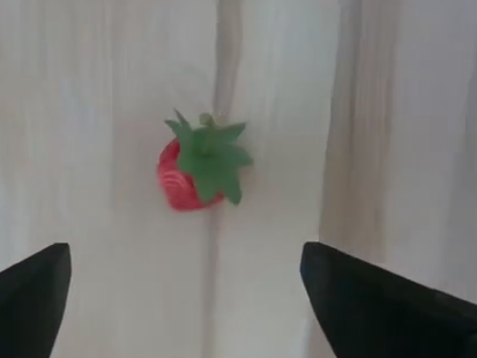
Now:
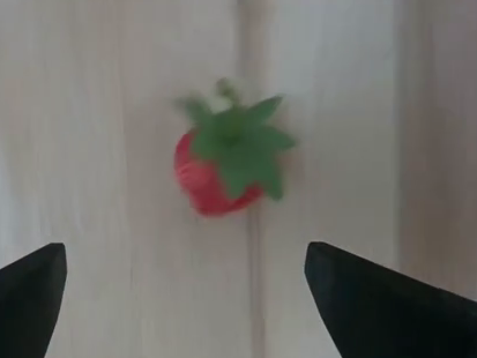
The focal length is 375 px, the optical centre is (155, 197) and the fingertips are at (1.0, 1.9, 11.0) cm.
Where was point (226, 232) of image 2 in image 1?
[191, 224]
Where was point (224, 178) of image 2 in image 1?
[198, 184]
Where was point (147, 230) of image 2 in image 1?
[125, 219]
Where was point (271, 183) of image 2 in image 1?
[234, 191]
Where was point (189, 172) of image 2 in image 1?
[172, 178]
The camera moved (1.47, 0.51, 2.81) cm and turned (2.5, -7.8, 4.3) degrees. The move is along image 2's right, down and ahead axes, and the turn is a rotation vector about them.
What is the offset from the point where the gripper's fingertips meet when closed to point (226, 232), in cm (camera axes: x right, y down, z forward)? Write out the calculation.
Match in image 1: (191, 224)
Lens distortion: small
Without the rotation = (191, 224) rotated by (-2.5, 7.8, -4.3) degrees = (246, 237)
Parallax in x = 246 - 226 = 20 px
Pixels from centre = 246 - 155 = 91 px
Depth = (focal length * move right - pixels from centre * move ahead) / parallax = (375 * 1.47 - 91 * 2.81) / 20 = (551.25 - 255.71) / 20 = 295.54 / 20 = 14.8 cm
Right of the camera = (x - centre x) * depth / focal length = (226 - 155) * 14.8 / 375 = 2.8 cm
Down from the camera = (y - centre y) * depth / focal length = (232 - 197) * 14.8 / 375 = 1.4 cm
Offset = (right, down, depth) - fingertips = (2.8, 1.4, 14.8) - (1.0, 1.9, 11.0) = (1.8, -0.5, 3.8) cm
Would the fingertips close on that exact spot? no
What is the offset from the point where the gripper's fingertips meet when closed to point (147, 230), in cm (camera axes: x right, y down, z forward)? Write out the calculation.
Match in image 1: (125, 219)
Lens distortion: small
Without the rotation = (125, 219) rotated by (-2.5, 7.8, -4.3) degrees = (178, 236)
Parallax in x = 178 - 147 = 31 px
Pixels from centre = 178 - 155 = 23 px
Depth = (focal length * move right - pixels from centre * move ahead) / parallax = (375 * 1.47 - 23 * 2.81) / 31 = (551.25 - 64.63) / 31 = 486.62 / 31 = 15.7 cm
Right of the camera = (x - centre x) * depth / focal length = (147 - 155) * 15.7 / 375 = -0.3 cm
Down from the camera = (y - centre y) * depth / focal length = (230 - 197) * 15.7 / 375 = 1.4 cm
Offset = (right, down, depth) - fingertips = (-0.3, 1.4, 15.7) - (1.0, 1.9, 11.0) = (-1.3, -0.5, 4.7) cm
Would the fingertips close on that exact spot? no
